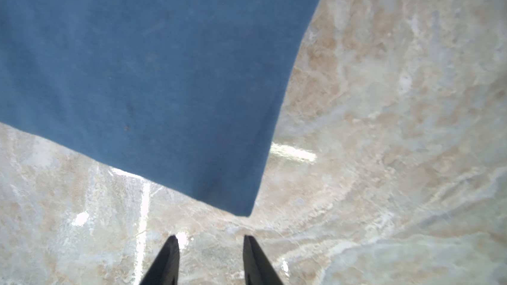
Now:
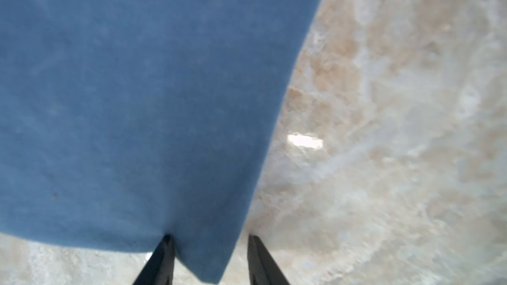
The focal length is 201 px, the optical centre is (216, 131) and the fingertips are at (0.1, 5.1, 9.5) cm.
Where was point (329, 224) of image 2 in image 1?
[316, 169]
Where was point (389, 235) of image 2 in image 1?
[358, 179]
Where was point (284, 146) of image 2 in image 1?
[287, 108]
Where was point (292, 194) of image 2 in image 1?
[291, 144]
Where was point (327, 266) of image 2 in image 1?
[314, 204]
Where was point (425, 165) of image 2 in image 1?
[380, 125]
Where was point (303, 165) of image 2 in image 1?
[300, 122]
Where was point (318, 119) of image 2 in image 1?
[310, 89]
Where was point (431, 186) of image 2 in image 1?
[384, 141]
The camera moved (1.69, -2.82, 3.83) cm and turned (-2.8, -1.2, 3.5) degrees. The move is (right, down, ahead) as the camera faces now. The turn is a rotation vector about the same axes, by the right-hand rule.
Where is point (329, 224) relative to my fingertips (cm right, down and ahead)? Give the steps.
Same point in image 1: (316, 169)
Lens distortion: small
With the camera's turn undone = (316, 169) rotated by (2.8, 1.2, -3.5) degrees = (322, 153)
Parallax in y = 153 − 224 = -71 px
Pixels from centre = 153 − 131 = 22 px
Depth = (focal length × move down − pixels from centre × move ahead) / parallax = (201 × (-2.82) − 22 × 3.83) / (-71) = (-566.82 − 84.26) / (-71) = -651.08 / (-71) = 9.2 cm
Right of the camera ≈ 5.2 cm
Down from the camera ≈ 4.0 cm
Offset = (right, down, depth) − fingertips = (5.2, 4.0, 9.2) − (0.1, 5.1, 9.5) = (5.1, -1.1, -0.3) cm
If I closed now, would that point be between the fingertips? no
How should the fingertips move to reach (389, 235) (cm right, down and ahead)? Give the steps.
Same point in image 1: (358, 179)
Lens distortion: small
With the camera's turn undone = (358, 179) rotated by (2.8, 1.2, -3.5) degrees = (365, 160)
Parallax in y = 160 − 235 = -75 px
Pixels from centre = 160 − 131 = 29 px
Depth = (focal length × move down − pixels from centre × move ahead) / parallax = (201 × (-2.82) − 29 × 3.83) / (-75) = (-566.82 − 111.07) / (-75) = -677.89 / (-75) = 9.0 cm
Right of the camera ≈ 7.8 cm
Down from the camera ≈ 4.4 cm
Offset = (right, down, depth) − fingertips = (7.8, 4.4, 9.0) − (0.1, 5.1, 9.5) = (7.7, -0.7, -0.5) cm
If I closed now, would that point be between the fingertips? no
